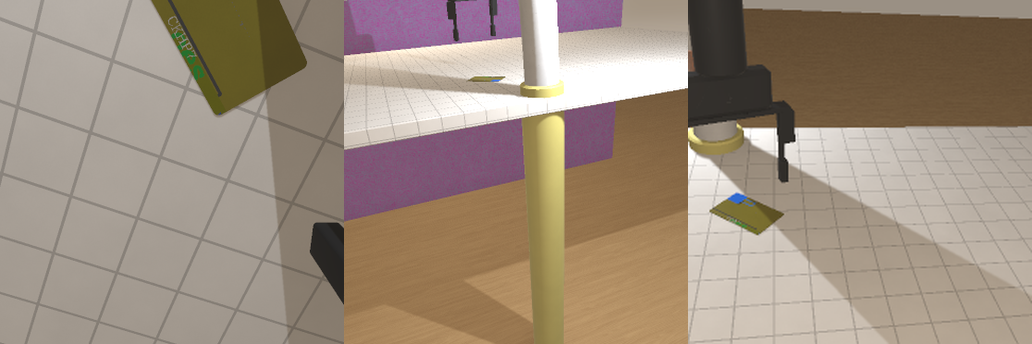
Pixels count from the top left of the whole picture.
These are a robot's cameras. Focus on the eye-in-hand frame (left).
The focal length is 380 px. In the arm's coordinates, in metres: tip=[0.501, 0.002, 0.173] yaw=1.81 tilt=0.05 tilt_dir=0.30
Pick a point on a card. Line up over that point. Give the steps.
Card: pixel (222, 16)
Spot straight below the gripper: (162, 152)
Gap right in the picture ≈ 0.029 m
Gap up in the picture ≈ 0.072 m
Picture right, in the arm's axes = (cos(yaw), sin(yaw)) = (cos(1.81), sin(1.81)) = (-0.237, 0.972)
Picture up, in the arm's axes = (-sin(yaw), cos(yaw)) = (-0.972, -0.237)
Move = gap right × picture right + gap up × picture up = 0.029 × (-0.237, 0.972) + 0.072 × (-0.972, -0.237) = (-0.077, 0.011) m
New position = tip + move = (0.501, 0.002) + (-0.077, 0.011) = (0.424, 0.013) m
Distance to move = √((-0.077)² + 0.011²) = 0.078 m
Lined up to begin with (within 0.02 m)? 0.078 ≥ 0.02, so no
